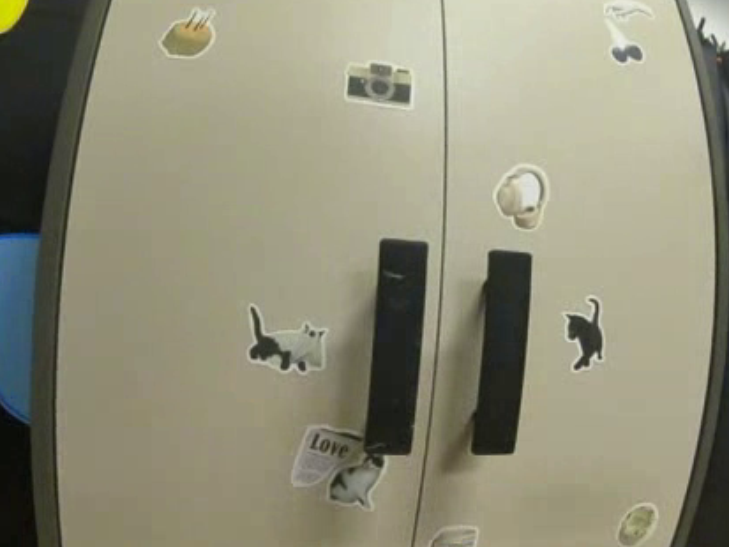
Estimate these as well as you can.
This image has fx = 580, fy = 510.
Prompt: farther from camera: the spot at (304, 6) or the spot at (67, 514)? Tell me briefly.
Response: The spot at (304, 6).

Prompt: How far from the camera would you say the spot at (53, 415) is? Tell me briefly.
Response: 32.9 cm from the camera.

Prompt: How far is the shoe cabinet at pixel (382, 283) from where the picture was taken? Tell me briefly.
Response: I'd estimate 34.0 cm.

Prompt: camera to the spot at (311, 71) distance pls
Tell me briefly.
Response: The spot at (311, 71) sits about 38.0 cm away.

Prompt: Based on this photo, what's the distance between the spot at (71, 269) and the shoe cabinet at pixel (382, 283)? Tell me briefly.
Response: About 20.4 cm, straight-line.

